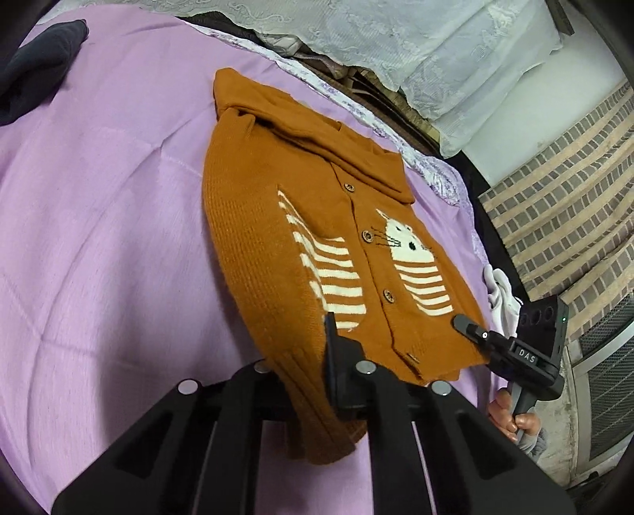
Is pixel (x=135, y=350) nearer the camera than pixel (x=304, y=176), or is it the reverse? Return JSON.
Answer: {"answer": "pixel (x=135, y=350)"}
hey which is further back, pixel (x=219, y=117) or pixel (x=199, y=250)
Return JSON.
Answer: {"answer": "pixel (x=219, y=117)"}
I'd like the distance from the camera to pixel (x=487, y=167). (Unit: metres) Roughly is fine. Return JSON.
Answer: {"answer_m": 0.79}
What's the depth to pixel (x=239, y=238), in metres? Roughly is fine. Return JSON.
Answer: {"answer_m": 0.11}
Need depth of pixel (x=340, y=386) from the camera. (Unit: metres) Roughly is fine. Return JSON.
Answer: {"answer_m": 0.07}
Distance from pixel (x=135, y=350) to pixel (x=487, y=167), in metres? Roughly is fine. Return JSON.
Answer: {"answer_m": 1.18}
